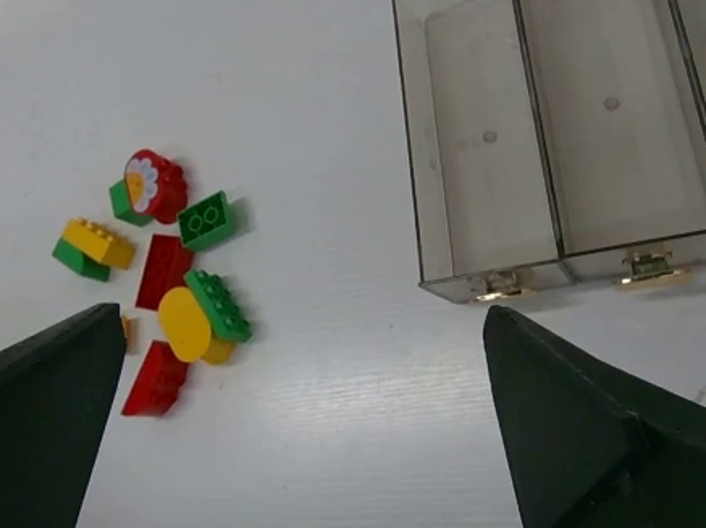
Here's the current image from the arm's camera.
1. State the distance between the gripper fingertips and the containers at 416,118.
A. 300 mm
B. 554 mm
A
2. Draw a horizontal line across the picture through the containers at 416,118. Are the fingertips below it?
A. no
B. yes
B
